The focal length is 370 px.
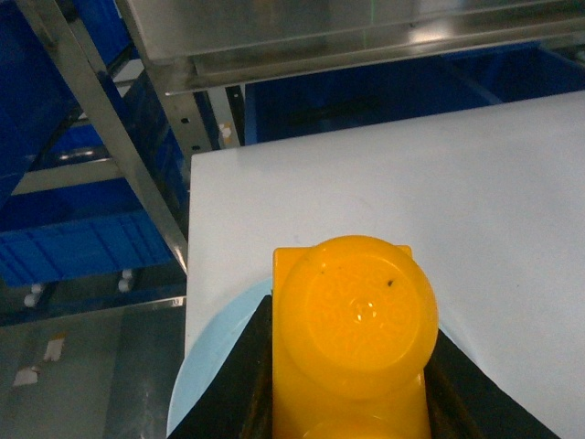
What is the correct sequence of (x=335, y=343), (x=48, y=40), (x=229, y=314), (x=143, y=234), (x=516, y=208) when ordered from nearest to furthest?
1. (x=335, y=343)
2. (x=229, y=314)
3. (x=516, y=208)
4. (x=48, y=40)
5. (x=143, y=234)

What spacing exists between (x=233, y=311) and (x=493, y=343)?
0.585ft

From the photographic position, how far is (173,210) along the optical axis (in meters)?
0.613

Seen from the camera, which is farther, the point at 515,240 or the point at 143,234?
the point at 143,234

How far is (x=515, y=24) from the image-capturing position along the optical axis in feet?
1.074

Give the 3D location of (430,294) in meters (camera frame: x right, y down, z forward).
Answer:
(0.025, 0.012, 0.069)

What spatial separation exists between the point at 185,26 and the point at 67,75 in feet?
0.697

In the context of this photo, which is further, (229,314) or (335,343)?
(229,314)

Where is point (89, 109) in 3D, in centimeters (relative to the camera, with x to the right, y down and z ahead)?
(-25.0, -14.5, 44.1)

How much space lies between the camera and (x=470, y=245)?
0.297 meters

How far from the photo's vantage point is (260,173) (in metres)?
0.369

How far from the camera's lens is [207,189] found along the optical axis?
0.359 metres

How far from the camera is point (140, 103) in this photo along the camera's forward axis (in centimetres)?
52.5

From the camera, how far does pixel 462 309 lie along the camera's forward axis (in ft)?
0.863

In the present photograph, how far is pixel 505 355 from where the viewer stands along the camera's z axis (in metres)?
0.242

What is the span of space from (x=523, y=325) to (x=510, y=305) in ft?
0.052

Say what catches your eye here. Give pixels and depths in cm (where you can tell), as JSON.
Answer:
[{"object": "shallow pale blue round plate", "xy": [215, 367]}, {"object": "translucent orange-yellow studded plastic brick", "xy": [352, 351], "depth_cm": 6.0}]

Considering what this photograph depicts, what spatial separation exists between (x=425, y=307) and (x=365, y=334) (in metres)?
0.012
